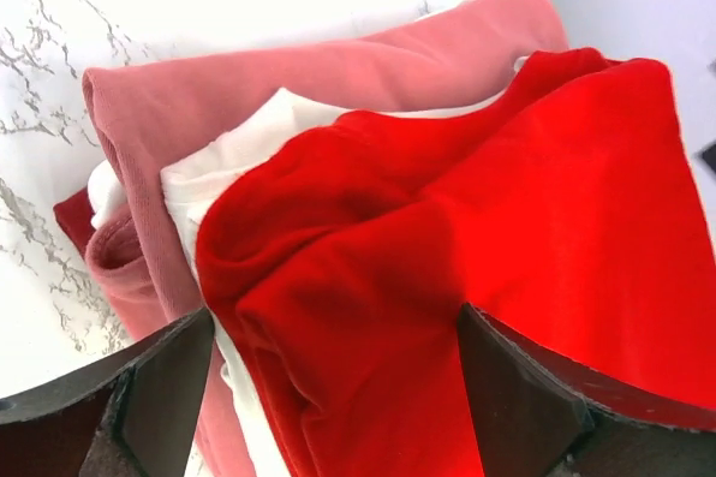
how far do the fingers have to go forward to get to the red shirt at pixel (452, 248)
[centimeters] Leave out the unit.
1.4

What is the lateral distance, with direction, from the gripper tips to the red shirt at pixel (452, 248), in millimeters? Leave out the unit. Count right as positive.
37

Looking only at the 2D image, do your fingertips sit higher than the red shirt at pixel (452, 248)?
no

